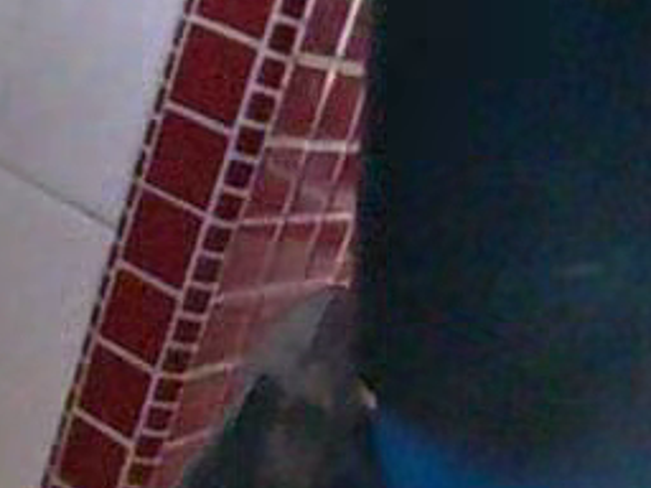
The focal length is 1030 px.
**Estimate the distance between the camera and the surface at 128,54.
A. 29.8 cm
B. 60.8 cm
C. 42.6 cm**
B

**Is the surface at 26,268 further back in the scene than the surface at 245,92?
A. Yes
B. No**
A

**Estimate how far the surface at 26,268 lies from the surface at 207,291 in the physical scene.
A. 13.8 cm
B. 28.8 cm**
A

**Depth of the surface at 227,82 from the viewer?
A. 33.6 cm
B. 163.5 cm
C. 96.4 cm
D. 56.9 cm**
D

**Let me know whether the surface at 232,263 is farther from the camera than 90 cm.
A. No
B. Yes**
A

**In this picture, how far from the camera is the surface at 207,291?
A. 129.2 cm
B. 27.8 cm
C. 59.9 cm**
C

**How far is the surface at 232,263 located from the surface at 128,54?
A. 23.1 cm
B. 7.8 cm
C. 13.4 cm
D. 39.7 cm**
C

